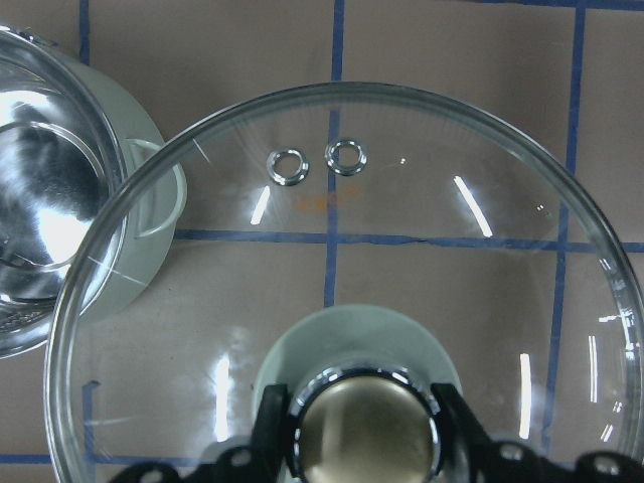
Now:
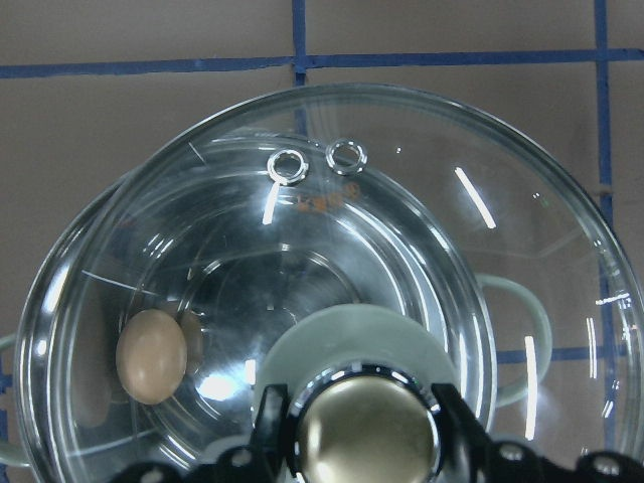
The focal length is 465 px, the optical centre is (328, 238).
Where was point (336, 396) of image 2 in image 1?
moved
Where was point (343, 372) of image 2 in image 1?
moved
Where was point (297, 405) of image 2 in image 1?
moved
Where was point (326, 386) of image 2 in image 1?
moved
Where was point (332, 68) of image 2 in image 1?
out of view
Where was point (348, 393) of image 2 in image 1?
moved
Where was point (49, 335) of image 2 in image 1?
out of view
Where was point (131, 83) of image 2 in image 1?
out of view
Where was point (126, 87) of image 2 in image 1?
out of view
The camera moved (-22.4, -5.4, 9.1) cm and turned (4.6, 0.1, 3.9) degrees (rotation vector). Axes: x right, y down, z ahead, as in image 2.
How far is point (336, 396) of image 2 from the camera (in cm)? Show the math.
In image 1: it moved, so can't triangulate
Depth ≈ 13.2 cm
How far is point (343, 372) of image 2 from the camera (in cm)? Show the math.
In image 1: it moved, so can't triangulate
Depth ≈ 13.7 cm
